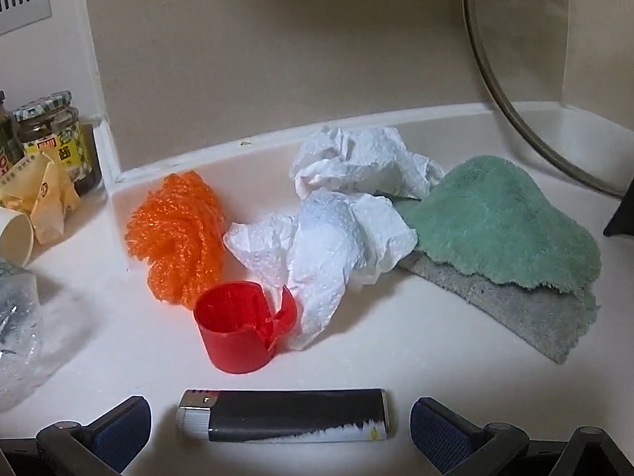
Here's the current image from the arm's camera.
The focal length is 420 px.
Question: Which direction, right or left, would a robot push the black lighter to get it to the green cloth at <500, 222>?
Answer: right

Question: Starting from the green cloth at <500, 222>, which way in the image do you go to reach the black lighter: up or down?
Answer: down

